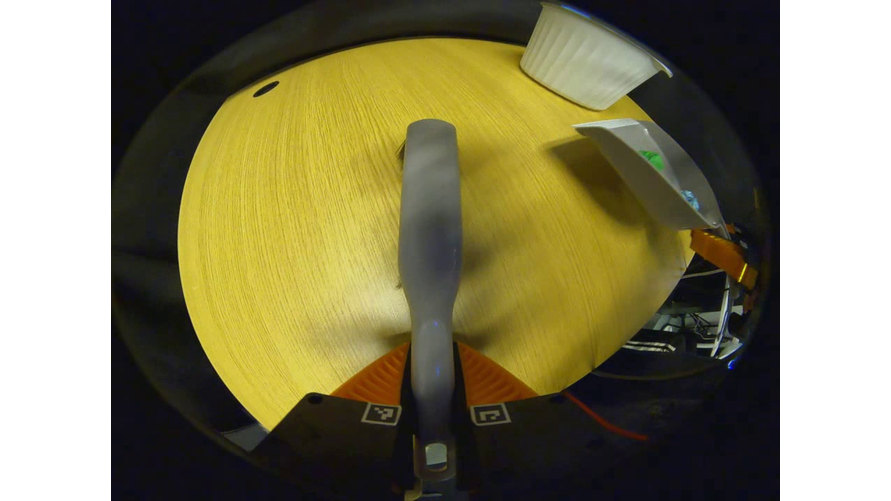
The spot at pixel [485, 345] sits 14.1 cm from the camera.
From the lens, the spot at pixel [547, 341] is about 14.7 cm away.
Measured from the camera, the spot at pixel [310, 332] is 12.1 cm away.
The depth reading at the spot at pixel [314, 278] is 12.8 cm.
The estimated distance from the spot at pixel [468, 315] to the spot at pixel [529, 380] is 8.8 cm.
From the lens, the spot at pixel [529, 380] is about 14.3 cm away.
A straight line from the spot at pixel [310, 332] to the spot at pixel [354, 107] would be 21.9 cm long.
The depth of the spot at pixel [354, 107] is 15.5 cm.
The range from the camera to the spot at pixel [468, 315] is 14.3 cm.
